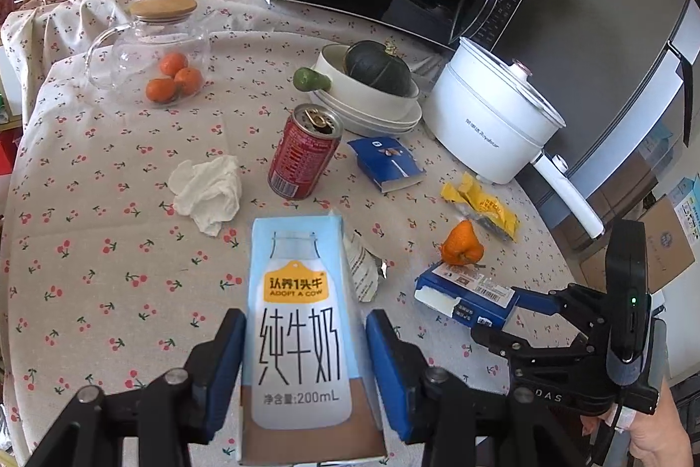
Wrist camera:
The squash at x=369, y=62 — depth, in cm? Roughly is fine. ~35 cm
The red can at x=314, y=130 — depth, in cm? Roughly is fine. ~25 cm
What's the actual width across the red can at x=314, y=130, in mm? ~48 mm
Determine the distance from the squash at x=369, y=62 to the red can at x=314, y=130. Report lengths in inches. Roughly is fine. ~7 in
